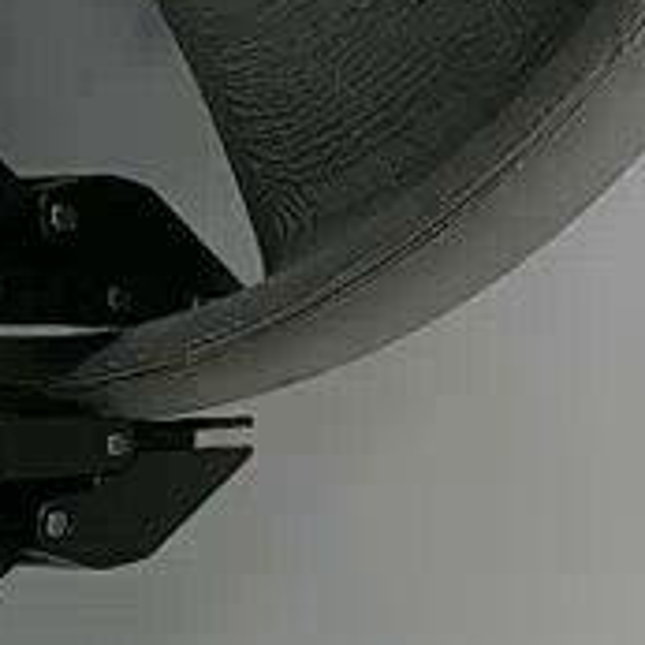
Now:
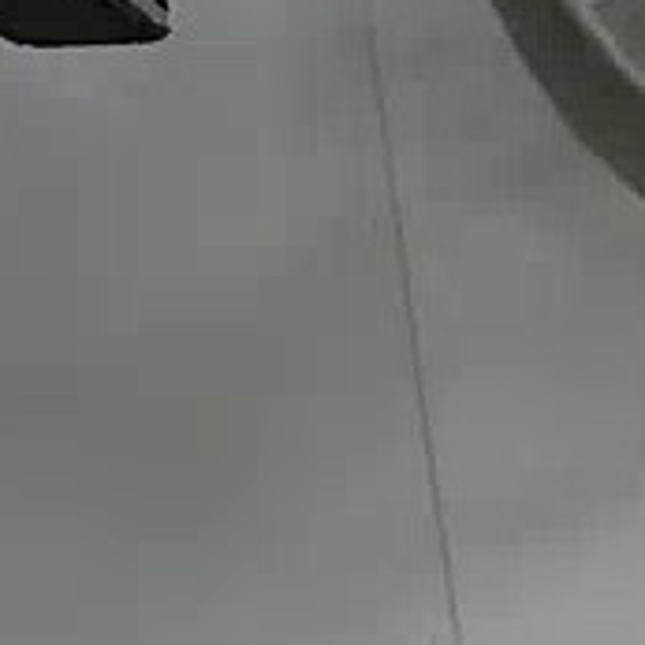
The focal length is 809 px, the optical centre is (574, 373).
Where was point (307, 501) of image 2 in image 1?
out of view
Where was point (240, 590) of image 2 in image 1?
out of view
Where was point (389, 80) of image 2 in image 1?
out of view
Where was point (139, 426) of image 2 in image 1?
out of view
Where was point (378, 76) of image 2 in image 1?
out of view
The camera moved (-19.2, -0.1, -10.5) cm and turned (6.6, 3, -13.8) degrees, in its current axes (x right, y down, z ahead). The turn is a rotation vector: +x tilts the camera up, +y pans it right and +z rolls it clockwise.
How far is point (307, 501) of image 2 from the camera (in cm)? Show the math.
Same point in image 1: out of view, so can't triangulate
Depth by eye: about 31.8 cm
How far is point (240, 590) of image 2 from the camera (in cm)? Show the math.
Same point in image 1: out of view, so can't triangulate
Depth by eye: about 31.5 cm
